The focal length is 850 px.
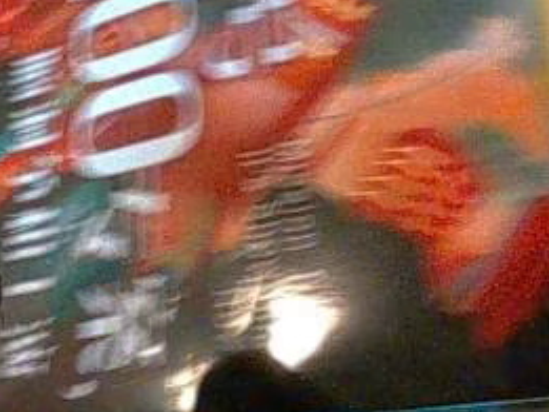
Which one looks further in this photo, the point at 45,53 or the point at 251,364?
the point at 45,53

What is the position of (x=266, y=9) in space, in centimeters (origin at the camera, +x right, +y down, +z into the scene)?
(-0.2, -3.1, 13.7)

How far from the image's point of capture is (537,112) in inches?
4.56

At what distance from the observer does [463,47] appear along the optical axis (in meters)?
0.121

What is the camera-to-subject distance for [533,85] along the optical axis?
11.7 cm

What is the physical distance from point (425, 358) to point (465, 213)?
0.020 m

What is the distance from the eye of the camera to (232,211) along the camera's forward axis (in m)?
0.131

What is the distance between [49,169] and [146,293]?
0.031 meters

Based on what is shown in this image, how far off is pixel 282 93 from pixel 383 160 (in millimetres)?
20

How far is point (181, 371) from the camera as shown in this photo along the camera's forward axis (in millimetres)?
129

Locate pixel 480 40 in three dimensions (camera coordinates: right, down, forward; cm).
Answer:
(2.8, -2.3, 12.1)

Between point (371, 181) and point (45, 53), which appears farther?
point (45, 53)

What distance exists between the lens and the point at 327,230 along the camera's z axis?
124 mm

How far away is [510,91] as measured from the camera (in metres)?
0.118

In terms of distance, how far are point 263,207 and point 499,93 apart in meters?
0.037

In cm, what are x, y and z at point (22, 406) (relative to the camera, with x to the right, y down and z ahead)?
(-4.2, 3.4, 13.9)

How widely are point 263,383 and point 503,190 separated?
43mm

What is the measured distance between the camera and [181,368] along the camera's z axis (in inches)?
5.09

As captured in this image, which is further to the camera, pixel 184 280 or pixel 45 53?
pixel 45 53

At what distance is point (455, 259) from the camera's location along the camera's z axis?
0.115 meters
